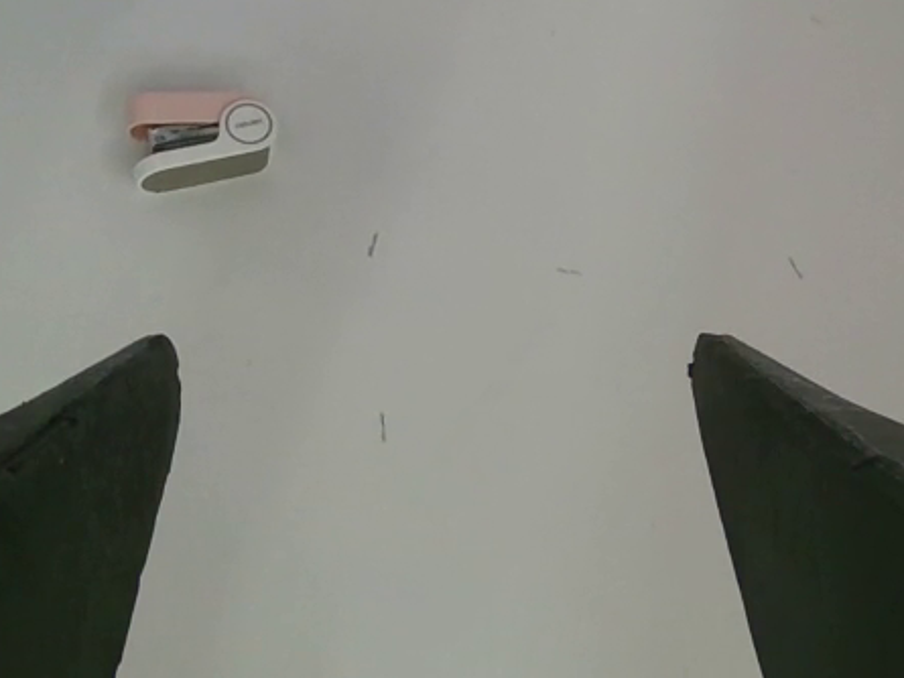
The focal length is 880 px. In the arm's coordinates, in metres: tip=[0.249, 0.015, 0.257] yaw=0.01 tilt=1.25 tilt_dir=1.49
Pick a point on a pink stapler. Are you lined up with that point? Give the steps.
Pink stapler: pixel (204, 132)
Going straight down, the gripper lands at: (297, 489)
Error right in the image: about -0.052 m
Error up in the image: about 0.154 m
Image right, in the arm's axes = (cos(yaw), sin(yaw)) = (cos(0.01), sin(0.01)) = (1.000, 0.010)
Image up, in the arm's axes = (-sin(yaw), cos(yaw)) = (-0.010, 1.000)
Move = error right * image right + error up * image up = -0.052 * (1.000, 0.010) + 0.154 * (-0.010, 1.000) = (-0.054, 0.153) m
New position = tip + move = (0.249, 0.015) + (-0.054, 0.153) = (0.195, 0.168) m
Length of the move = sqrt((-0.054)^2 + 0.153^2) = 0.162 m
Lined up (within 0.02 m)? 0.162 >= 0.02, so no
